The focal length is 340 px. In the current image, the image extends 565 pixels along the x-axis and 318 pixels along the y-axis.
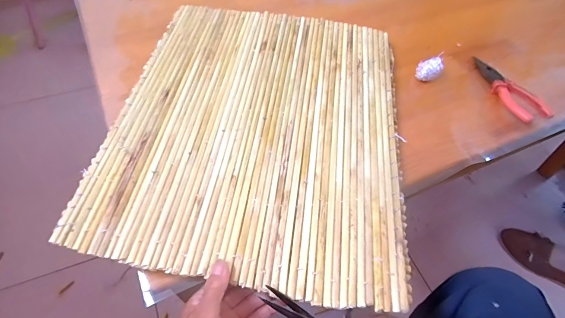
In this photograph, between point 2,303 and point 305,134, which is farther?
point 2,303

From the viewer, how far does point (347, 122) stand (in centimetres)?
45.1

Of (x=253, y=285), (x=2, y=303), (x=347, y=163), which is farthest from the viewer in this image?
(x=2, y=303)

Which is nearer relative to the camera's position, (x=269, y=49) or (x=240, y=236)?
(x=240, y=236)

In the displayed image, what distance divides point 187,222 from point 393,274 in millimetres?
224

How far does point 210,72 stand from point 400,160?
0.293m

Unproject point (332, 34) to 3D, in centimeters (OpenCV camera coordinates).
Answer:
(8.1, -20.1, 55.1)

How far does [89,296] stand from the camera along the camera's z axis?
0.736 meters

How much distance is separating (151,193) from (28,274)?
1.967ft

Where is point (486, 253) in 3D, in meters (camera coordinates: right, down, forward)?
(0.500, 0.233, 0.801)

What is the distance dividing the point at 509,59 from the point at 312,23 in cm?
32.6

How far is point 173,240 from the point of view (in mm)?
347

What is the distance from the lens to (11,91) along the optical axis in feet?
3.390

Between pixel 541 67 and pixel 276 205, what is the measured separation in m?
0.510

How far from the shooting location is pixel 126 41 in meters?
0.538

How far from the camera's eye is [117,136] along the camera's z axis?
0.416 meters

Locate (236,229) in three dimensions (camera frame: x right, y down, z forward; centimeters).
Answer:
(-4.9, 7.6, 35.8)

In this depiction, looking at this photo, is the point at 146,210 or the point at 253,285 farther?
the point at 146,210

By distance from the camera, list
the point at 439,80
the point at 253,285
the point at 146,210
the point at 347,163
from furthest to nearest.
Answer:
the point at 439,80
the point at 347,163
the point at 146,210
the point at 253,285

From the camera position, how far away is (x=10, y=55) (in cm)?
108.1

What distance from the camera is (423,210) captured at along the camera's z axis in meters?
0.840

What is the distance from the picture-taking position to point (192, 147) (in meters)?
0.415

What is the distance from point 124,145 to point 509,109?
0.530 meters
